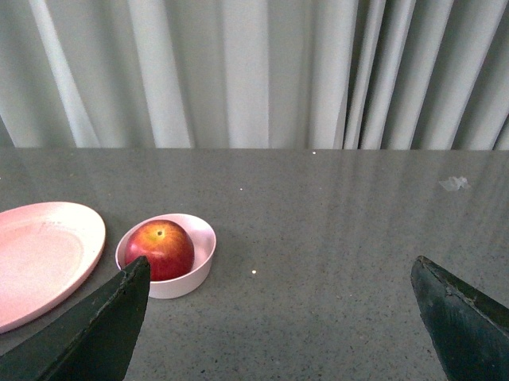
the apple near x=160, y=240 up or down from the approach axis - down
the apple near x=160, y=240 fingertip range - 11.1 inches
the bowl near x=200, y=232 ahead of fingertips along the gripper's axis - 10.3 inches
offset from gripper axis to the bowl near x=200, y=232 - 3.2 inches left, 7.3 inches down
